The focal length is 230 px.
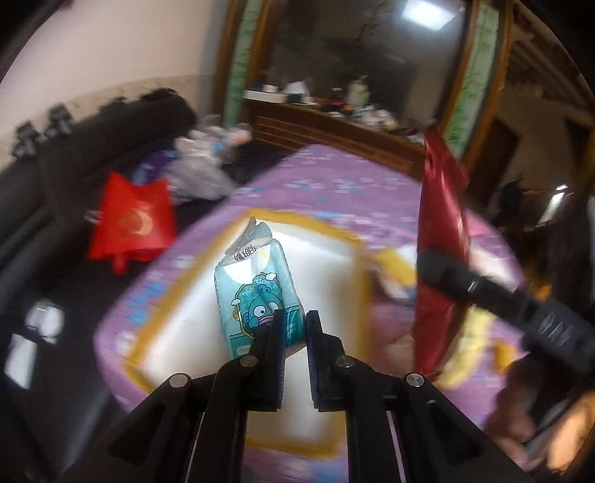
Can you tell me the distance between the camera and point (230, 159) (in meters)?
1.150

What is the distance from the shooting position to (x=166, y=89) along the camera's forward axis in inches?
37.00

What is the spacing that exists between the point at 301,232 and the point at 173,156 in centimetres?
99.1

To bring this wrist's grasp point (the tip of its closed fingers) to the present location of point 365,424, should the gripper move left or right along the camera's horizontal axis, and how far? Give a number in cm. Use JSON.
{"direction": "right", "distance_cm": 2.0}

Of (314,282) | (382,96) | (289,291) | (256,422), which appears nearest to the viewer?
(289,291)

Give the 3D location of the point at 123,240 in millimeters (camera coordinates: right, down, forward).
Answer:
(-545, -50, 580)

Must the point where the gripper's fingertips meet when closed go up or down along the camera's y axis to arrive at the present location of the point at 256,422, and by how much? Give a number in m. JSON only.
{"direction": "down", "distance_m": 0.117}

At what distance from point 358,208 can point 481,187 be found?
4394 mm

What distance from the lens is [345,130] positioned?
1.160 metres

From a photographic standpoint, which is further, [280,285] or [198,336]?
[198,336]

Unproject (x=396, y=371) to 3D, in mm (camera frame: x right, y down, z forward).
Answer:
(130, 144, 240)

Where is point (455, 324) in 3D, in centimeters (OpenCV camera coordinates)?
(10.8, 4.6, 12.0)

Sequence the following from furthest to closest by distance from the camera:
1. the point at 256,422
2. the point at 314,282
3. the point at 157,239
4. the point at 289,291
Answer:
1. the point at 157,239
2. the point at 314,282
3. the point at 256,422
4. the point at 289,291

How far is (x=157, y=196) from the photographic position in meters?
0.675

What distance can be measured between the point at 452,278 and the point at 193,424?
0.147 metres

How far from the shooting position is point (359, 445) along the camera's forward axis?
41 mm

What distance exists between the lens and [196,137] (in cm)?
103.4

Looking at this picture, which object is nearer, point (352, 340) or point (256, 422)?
point (256, 422)

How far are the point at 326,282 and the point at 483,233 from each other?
0.773 metres

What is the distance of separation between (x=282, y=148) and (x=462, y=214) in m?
1.418

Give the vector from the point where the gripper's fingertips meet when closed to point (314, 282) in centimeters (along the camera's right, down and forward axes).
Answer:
(2.9, 0.2, 18.7)

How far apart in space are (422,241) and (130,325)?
0.301 metres

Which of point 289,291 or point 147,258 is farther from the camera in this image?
point 147,258

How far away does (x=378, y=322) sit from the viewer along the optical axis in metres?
0.293

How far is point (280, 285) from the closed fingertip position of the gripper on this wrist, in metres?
0.022

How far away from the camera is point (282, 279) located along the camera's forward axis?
143 millimetres

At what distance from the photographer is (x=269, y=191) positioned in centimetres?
46.3
